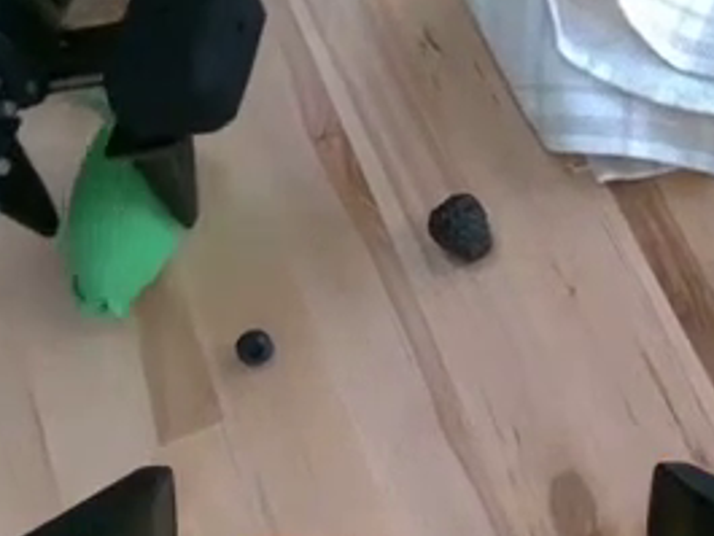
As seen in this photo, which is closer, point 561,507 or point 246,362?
point 561,507

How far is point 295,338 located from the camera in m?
0.37

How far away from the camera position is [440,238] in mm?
355

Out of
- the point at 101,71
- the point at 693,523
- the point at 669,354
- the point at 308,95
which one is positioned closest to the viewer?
the point at 693,523

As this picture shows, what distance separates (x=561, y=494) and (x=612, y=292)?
81 mm

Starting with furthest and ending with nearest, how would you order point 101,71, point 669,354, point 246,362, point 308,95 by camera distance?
point 308,95
point 246,362
point 669,354
point 101,71

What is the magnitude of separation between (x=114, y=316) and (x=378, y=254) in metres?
0.12

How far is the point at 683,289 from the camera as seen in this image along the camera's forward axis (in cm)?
33.8

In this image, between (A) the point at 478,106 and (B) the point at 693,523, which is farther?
(A) the point at 478,106

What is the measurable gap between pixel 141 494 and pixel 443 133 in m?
0.31

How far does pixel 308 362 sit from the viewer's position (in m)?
0.36

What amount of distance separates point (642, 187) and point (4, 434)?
11.69 inches

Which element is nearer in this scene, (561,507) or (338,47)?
(561,507)

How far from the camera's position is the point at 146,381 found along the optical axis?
379mm

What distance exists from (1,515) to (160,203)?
15.7 centimetres

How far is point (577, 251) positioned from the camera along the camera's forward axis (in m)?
0.35

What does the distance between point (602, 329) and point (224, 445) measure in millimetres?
160

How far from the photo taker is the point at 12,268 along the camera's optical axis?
1.366 feet

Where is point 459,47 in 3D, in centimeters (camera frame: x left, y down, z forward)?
(-4.5, -9.6, 39.6)

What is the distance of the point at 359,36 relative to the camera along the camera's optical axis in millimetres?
410

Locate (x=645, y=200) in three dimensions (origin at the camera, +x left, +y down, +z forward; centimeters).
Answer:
(-11.5, -2.6, 35.3)

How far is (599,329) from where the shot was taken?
340 millimetres

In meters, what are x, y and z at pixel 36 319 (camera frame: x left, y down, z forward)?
(0.150, 0.024, 0.404)
